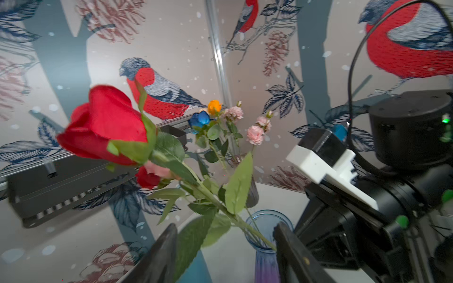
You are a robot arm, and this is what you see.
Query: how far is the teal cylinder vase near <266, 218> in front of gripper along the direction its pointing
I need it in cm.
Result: 19.1 cm.
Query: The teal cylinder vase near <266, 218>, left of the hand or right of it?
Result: Right.
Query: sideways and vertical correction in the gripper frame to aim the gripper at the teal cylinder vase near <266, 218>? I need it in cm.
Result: Right by 10.0 cm / down by 23.7 cm.
